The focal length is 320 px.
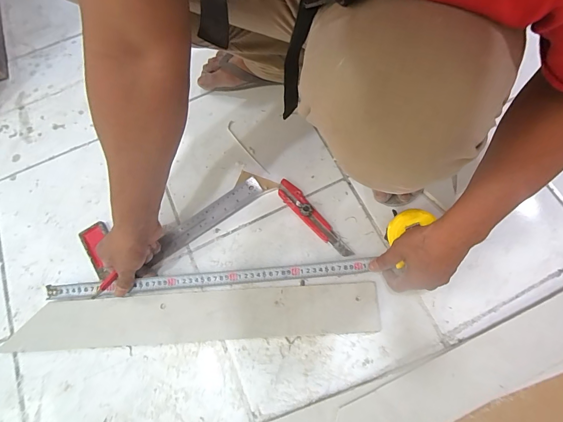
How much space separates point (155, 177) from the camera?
0.416 metres

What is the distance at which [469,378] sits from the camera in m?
0.391

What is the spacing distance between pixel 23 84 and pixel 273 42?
1.811 ft

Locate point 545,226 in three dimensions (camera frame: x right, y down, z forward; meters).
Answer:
(0.431, 0.025, 0.477)

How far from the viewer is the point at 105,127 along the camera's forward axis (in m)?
0.364

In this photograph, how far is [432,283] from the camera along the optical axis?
0.414m

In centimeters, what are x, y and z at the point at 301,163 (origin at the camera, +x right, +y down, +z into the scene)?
(3.9, -8.8, 57.9)

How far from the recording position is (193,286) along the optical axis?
516mm

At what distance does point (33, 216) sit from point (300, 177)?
477mm

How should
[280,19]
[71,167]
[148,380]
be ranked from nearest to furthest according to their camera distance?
[280,19]
[148,380]
[71,167]

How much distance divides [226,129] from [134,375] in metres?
0.435

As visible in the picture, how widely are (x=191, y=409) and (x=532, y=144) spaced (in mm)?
551

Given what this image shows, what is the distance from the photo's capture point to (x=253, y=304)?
0.491 m

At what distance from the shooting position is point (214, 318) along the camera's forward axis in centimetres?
49.5

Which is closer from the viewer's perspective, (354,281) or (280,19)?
(280,19)

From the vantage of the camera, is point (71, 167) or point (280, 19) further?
point (71, 167)

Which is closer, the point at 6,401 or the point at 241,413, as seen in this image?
the point at 241,413

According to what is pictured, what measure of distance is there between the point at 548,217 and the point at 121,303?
701mm

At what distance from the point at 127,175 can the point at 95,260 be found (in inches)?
9.05

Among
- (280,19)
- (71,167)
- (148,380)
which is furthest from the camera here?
(71,167)

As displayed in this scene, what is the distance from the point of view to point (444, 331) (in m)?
0.451

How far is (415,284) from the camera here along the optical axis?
420 millimetres

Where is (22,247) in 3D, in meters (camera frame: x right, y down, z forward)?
(-0.439, 0.063, 0.582)
